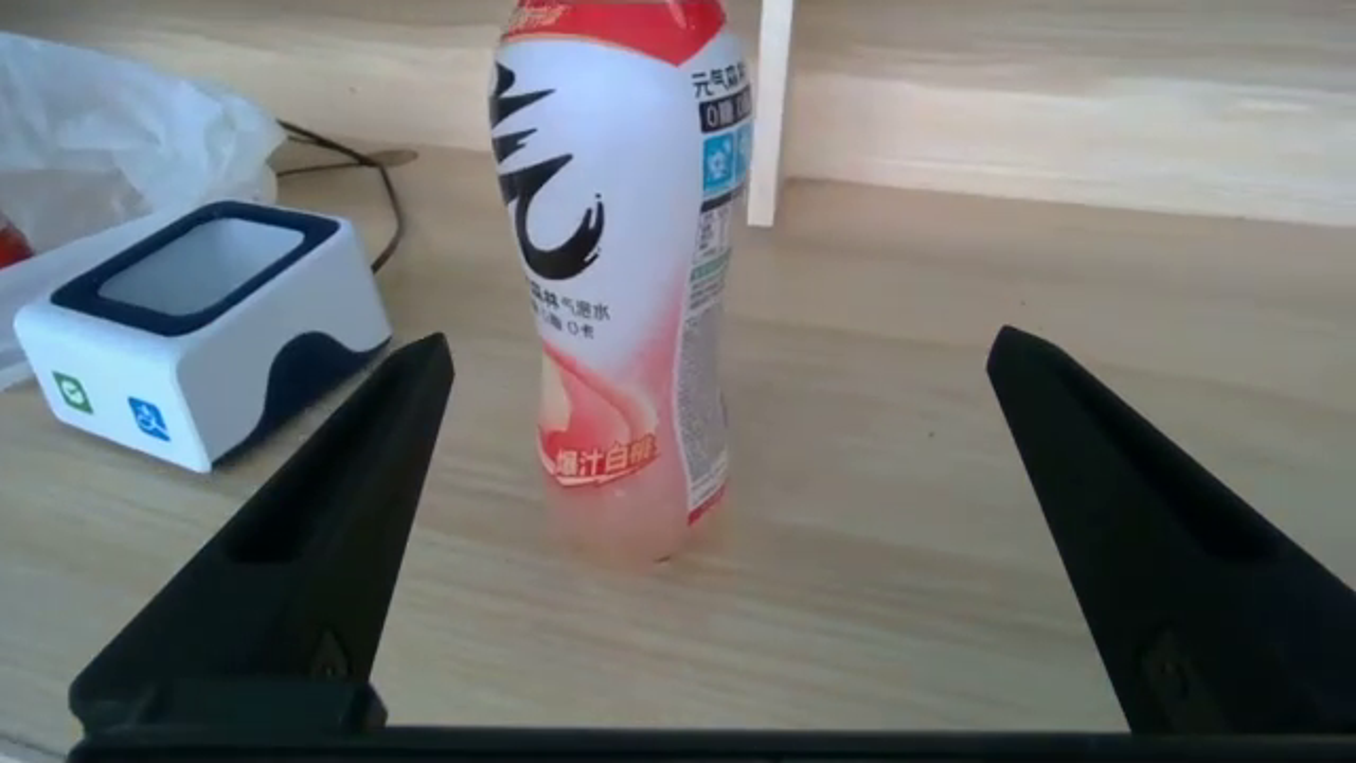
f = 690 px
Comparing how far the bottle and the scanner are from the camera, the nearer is the bottle.
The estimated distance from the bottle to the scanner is one hundred ninety millimetres.
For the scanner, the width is one hundred forty-five millimetres.
